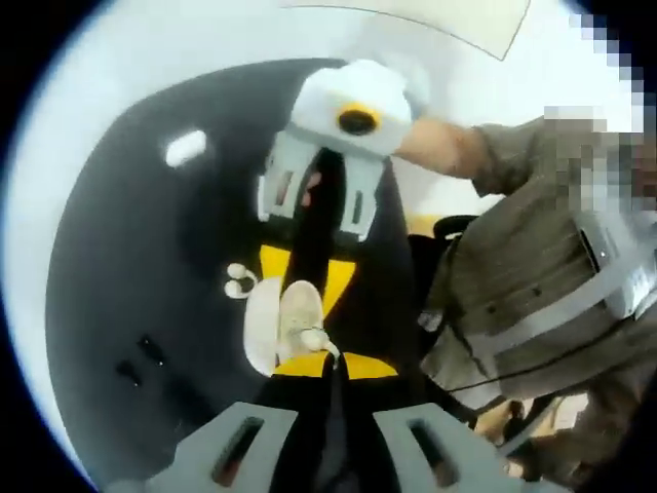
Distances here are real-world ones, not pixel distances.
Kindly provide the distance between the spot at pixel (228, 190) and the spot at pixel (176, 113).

I'd say 27.3 centimeters.

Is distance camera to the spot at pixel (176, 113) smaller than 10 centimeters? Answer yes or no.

No

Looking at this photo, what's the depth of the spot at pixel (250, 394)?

I'd say 14.0 centimeters.

